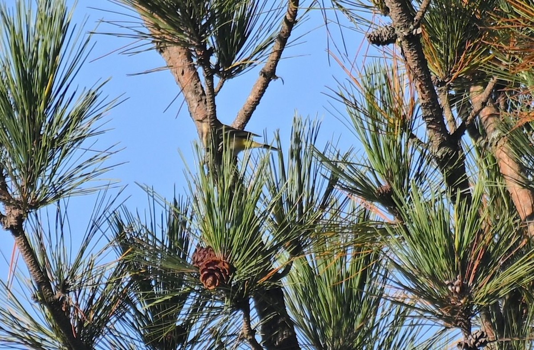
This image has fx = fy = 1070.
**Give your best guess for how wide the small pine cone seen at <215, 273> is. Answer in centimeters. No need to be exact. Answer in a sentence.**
The true width of the small pine cone seen at <215, 273> is 4 cm.

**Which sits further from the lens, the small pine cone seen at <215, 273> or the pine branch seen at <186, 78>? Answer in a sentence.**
Looking at the pine branch seen at <186, 78> and the small pine cone seen at <215, 273>, the one further back is the pine branch.

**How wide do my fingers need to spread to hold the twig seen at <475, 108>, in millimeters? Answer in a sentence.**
Edge to edge, the twig seen at <475, 108> spans 13 mm.

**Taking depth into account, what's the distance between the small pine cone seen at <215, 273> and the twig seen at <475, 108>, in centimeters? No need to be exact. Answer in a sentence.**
Measured in 3D, the distance from the small pine cone seen at <215, 273> to the twig seen at <475, 108> is 44 cm.

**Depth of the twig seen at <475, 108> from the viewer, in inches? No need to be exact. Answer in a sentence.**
Looking through the camera, the twig seen at <475, 108> is about 60 in away.

